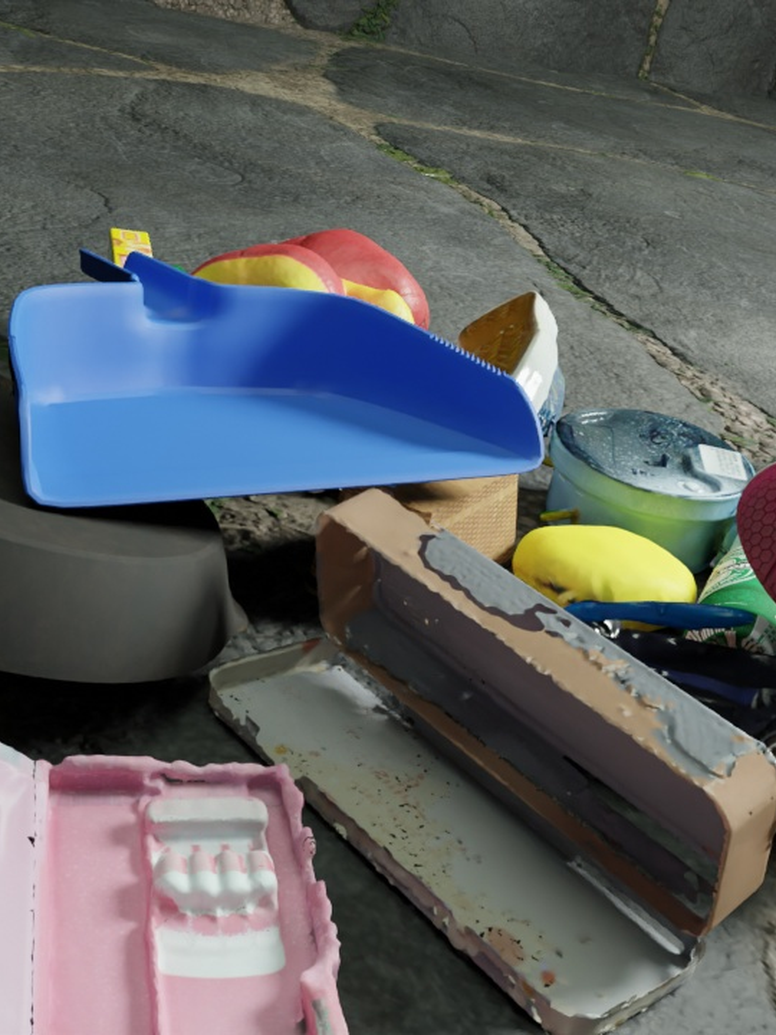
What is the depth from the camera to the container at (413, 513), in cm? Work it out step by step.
Edges: (316, 580), (518, 481)
Actual size across the view ~ 11.1 cm
Apparent size = sqrt((518 - 316)**2 + (580 - 481)**2) = 225 px
Focal length ~ 1320 px
Distance from the camera = focal length * actual size / apparent size = 1320 * 11.1 / 225 = 65.1 cm
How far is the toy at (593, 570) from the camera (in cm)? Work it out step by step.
Edges: (512, 573), (687, 567)
Actual size across the view ~ 8.8 cm
Apparent size = sqrt((687 - 512)**2 + (573 - 567)**2) = 175 px
Distance from the camera = focal length * actual size / apparent size = 1320 * 8.8 / 175 = 66.4 cm
